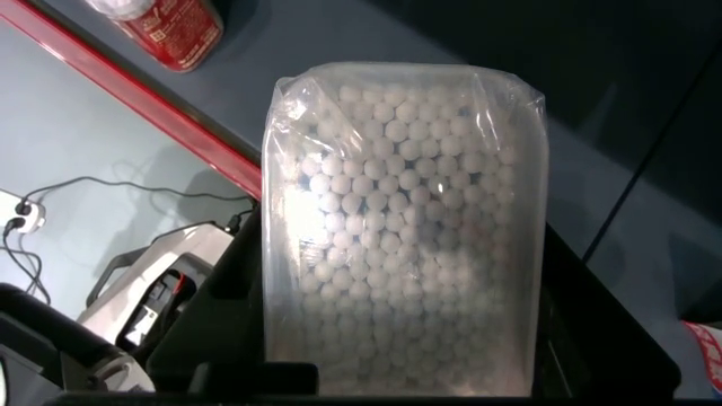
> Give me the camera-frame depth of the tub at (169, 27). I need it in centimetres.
About 21.8 cm.
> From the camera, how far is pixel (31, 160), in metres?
About 1.205 m.
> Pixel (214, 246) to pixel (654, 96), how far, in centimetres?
About 93.1 cm.
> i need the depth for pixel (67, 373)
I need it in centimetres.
About 31.9 cm.
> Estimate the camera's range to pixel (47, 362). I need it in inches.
About 12.4 in.
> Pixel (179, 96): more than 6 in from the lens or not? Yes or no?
Yes.
